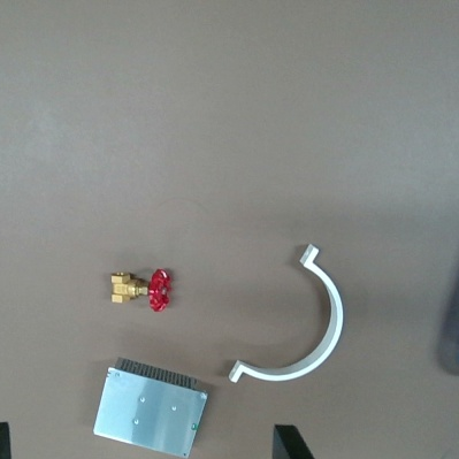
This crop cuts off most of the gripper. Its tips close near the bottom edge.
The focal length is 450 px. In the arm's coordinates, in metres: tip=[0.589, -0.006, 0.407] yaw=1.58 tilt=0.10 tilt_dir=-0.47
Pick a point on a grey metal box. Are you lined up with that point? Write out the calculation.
Grey metal box: at (151, 407)
Where the gripper would land: (176, 271)
Gap right in the image ~ -0.035 m
Gap up in the image ~ -0.172 m
Image right, in the arm's axes = (cos(yaw), sin(yaw)) = (cos(1.58), sin(1.58)) = (-0.009, 1.000)
Image up, in the arm's axes = (-sin(yaw), cos(yaw)) = (-1.000, -0.009)
Move = gap right * image right + gap up * image up = -0.035 * (-0.009, 1.000) + (-0.172) * (-1.000, -0.009) = (0.172, -0.033) m
Target = tip + move = (0.589, -0.006) + (0.172, -0.033) = (0.761, -0.039) m
Length of the move = sqrt(0.172**2 + (-0.033)**2) = 0.175 m
Lined up (within 0.02 m)? 0.175 >= 0.02, so no
